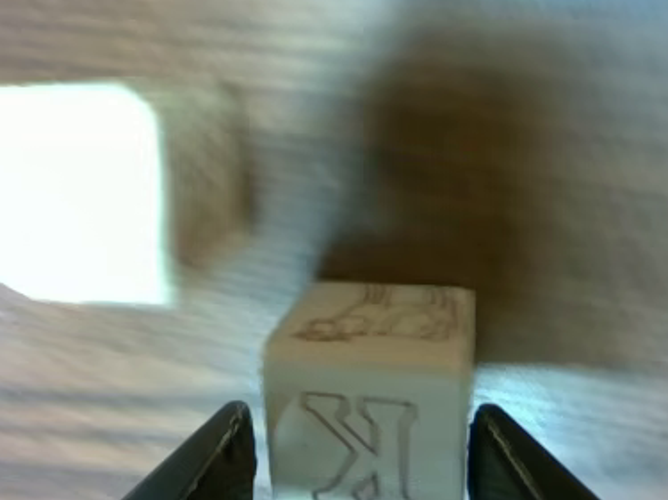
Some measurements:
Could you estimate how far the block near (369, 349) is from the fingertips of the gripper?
2.0 cm
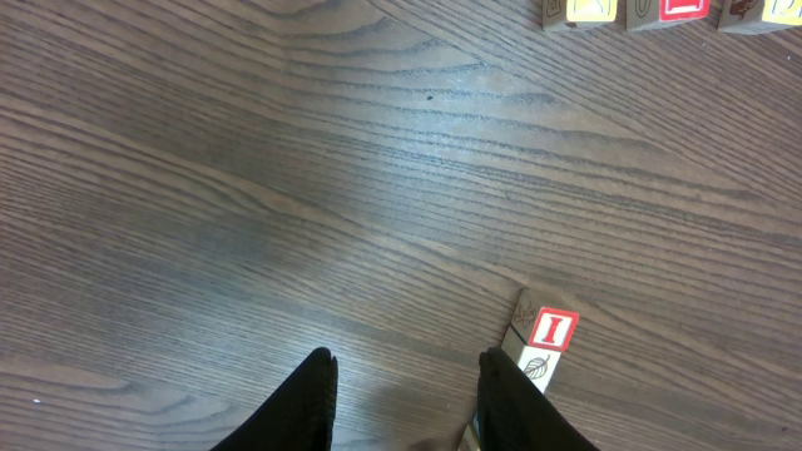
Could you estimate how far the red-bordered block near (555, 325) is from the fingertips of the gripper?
21.2 cm
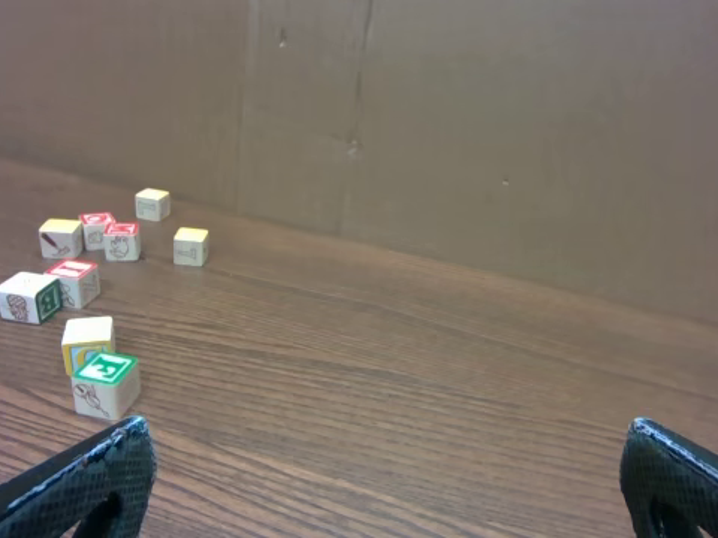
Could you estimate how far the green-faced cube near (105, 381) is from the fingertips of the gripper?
27.6 cm
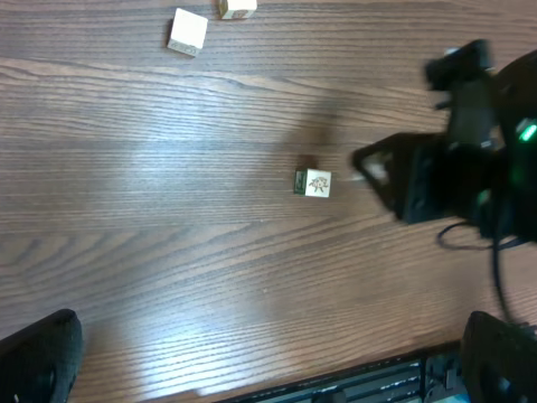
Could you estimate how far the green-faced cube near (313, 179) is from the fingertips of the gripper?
31.9 cm
